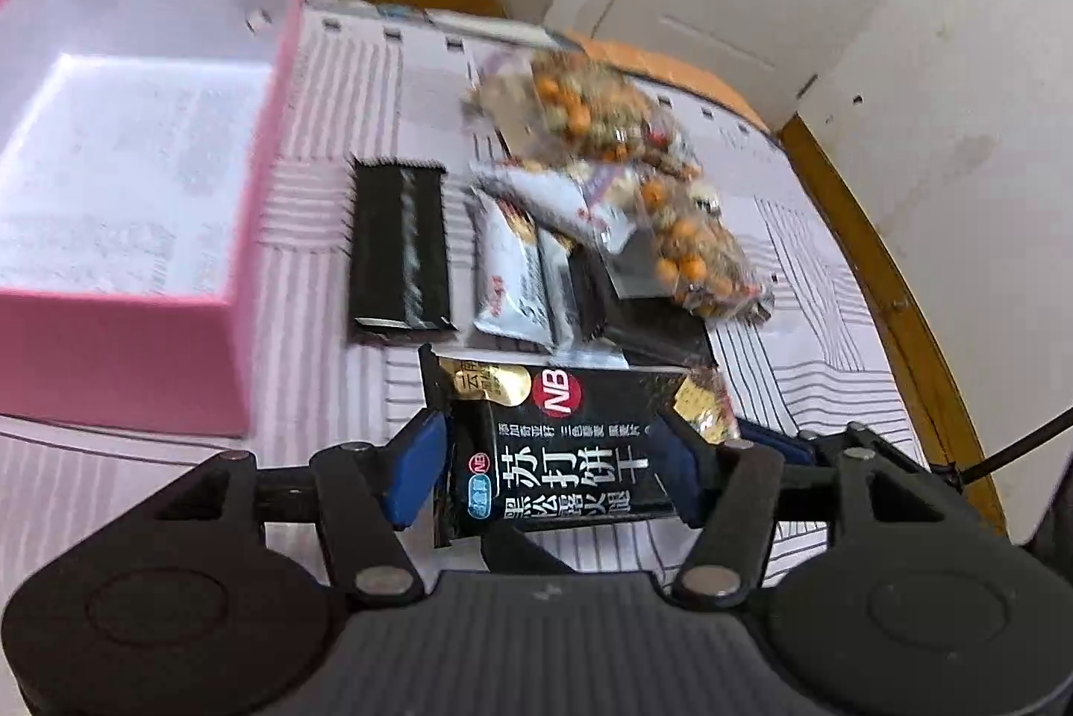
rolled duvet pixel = no rolled duvet in view
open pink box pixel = (x=89, y=344)
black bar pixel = (x=399, y=247)
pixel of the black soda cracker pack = (x=560, y=449)
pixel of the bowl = no bowl visible
